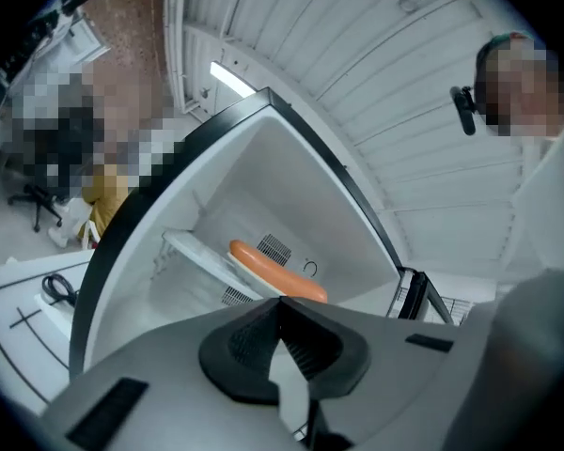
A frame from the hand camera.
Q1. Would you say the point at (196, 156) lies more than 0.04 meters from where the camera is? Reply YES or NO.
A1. YES

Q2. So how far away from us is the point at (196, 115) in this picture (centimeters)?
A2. Estimated at 237.6 centimeters.

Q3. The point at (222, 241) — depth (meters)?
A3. Its depth is about 0.281 meters.

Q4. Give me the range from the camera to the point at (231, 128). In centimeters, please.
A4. Maybe 10.3 centimeters.

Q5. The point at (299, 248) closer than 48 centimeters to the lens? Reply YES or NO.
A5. YES

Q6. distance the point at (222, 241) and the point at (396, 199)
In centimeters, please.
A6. Approximately 243.5 centimeters.

